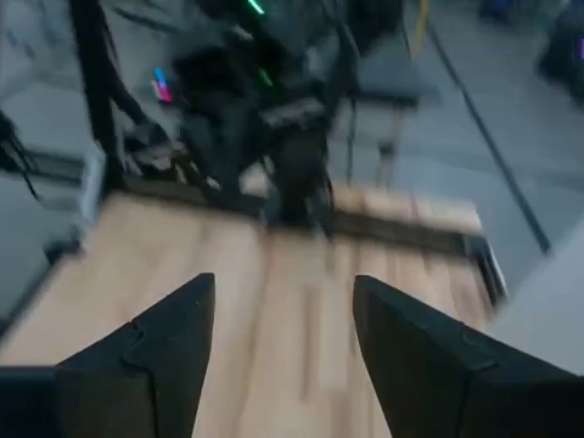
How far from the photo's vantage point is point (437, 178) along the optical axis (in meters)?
2.612

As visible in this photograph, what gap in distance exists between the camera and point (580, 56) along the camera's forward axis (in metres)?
4.148

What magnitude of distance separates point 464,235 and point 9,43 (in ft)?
11.451

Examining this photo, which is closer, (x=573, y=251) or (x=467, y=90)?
(x=573, y=251)

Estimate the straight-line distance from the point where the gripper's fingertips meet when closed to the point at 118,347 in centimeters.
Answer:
5.6

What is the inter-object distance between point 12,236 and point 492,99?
389.6 cm

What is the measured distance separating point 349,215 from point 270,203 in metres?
0.160

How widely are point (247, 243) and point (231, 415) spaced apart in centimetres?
30.3

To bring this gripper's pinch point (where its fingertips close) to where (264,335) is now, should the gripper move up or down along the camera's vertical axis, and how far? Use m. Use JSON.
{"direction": "down", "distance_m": 0.152}

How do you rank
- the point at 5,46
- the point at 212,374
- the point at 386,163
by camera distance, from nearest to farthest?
1. the point at 212,374
2. the point at 386,163
3. the point at 5,46

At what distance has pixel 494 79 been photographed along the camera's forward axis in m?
4.159

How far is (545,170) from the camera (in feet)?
9.496

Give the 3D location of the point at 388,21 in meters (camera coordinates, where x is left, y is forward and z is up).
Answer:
(-0.138, 0.583, 0.286)

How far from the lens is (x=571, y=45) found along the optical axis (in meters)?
4.235

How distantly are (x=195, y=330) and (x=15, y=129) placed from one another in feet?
2.873

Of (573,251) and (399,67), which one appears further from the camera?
(399,67)

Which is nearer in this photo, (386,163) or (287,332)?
(287,332)

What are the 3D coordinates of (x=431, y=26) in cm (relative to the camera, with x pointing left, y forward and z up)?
(-180.1, 530.2, 251.6)

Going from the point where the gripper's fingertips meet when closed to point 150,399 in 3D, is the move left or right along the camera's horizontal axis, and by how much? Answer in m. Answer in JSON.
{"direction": "left", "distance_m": 0.020}

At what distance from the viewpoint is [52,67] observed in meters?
2.959

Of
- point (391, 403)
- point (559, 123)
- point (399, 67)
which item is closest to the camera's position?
point (391, 403)

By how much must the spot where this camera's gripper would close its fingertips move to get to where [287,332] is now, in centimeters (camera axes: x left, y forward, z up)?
(0.8, 47.9, -15.1)

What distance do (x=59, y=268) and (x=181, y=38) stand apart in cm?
46.2

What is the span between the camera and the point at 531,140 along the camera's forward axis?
3232 mm

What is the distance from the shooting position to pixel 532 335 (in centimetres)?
40.1

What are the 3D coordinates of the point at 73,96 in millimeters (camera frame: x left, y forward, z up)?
(1551, 2650, 870)

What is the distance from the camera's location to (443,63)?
14.385ft
